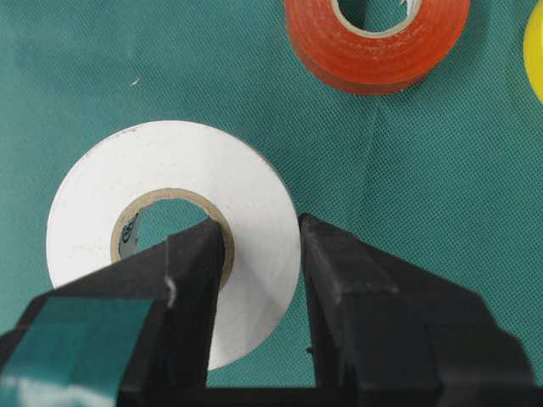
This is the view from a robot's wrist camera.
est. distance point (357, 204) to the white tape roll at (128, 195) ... 11.7 cm
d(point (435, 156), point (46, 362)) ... 19.1 cm
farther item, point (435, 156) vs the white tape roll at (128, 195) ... Point (435, 156)
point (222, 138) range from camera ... 14.0 cm
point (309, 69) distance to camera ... 23.2 cm
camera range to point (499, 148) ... 23.2 cm
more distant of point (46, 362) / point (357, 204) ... Point (357, 204)
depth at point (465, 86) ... 23.4 cm
